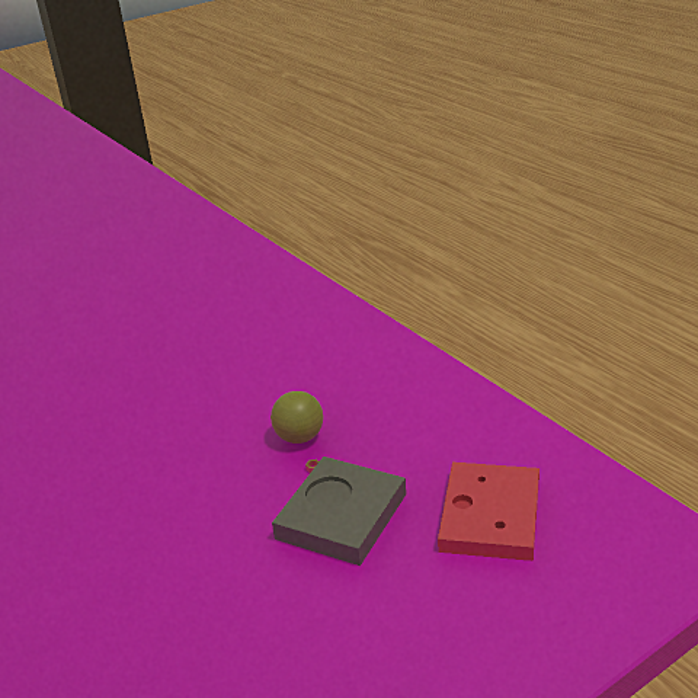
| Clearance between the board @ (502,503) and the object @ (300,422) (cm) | 10.5 centimetres |
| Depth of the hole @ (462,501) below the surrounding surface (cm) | 0.6 centimetres |
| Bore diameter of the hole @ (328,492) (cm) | 3.2 centimetres |
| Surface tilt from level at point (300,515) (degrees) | 0° |
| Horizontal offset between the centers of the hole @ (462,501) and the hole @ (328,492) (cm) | 9.2 centimetres |
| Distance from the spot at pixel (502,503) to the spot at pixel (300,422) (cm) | 16.2 centimetres |
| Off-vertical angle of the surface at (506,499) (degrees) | 90° |
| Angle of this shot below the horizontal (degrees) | 33° |
